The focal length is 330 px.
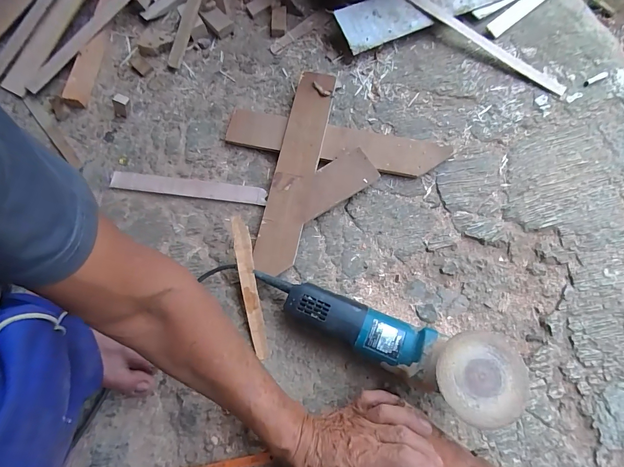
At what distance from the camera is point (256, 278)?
455mm

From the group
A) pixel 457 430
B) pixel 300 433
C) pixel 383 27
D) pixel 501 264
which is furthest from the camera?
pixel 383 27

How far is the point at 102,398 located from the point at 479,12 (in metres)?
0.879

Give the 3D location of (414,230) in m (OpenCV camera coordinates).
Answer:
(0.157, -0.005, 0.500)

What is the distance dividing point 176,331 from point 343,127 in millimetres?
401

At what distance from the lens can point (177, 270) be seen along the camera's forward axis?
30.3 centimetres

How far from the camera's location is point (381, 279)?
48.6cm

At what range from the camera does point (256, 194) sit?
521 mm

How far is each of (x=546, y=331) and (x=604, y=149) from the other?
31.3 cm

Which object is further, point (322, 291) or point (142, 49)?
point (142, 49)

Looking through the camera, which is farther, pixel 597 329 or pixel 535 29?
pixel 535 29

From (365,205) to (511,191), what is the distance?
22.6 centimetres

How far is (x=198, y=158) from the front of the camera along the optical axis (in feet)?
1.772

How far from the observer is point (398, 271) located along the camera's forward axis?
19.26 inches

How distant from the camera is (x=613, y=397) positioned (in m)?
0.418

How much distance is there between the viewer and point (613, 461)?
0.399 m

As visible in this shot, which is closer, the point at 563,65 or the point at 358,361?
the point at 358,361

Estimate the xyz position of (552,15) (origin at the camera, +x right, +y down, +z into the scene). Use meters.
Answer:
(0.446, -0.404, 0.605)

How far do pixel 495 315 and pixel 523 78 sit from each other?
40.8 centimetres

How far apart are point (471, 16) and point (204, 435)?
0.811 m

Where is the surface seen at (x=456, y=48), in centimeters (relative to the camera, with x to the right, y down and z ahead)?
(26.1, -33.5, 59.0)

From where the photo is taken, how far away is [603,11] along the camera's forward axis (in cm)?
73.6

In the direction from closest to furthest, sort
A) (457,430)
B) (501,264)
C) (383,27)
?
(457,430) < (501,264) < (383,27)
